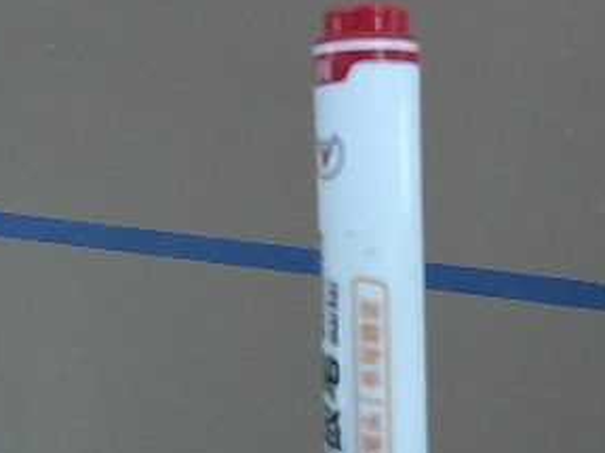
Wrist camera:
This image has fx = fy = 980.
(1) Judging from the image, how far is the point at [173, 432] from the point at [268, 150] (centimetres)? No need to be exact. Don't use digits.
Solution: Twelve centimetres
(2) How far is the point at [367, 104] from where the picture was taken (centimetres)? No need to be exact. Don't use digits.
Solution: Twelve centimetres
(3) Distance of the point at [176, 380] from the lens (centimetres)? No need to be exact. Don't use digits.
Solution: Thirty-nine centimetres
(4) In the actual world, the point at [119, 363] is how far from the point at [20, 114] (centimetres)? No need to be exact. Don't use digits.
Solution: Eleven centimetres
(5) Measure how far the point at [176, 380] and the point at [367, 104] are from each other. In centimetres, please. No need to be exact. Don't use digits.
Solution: Twenty-eight centimetres
